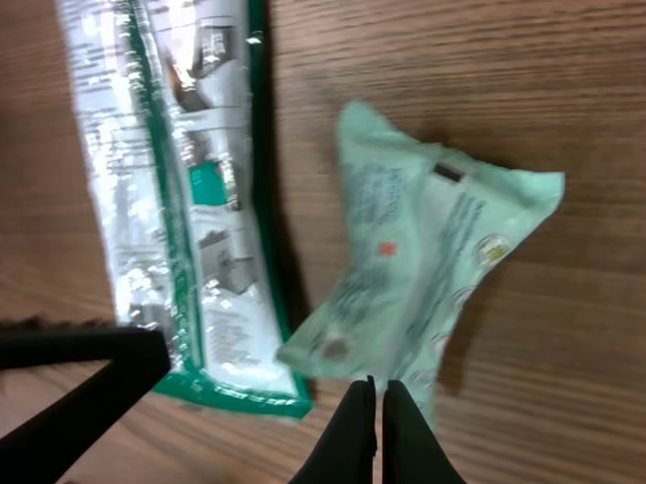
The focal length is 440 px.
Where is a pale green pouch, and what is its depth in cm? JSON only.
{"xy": [443, 209], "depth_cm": 14.4}
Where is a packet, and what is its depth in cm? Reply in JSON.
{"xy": [164, 55], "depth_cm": 21.2}
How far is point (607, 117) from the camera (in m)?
0.15
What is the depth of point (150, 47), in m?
0.21
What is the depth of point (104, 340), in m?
0.14
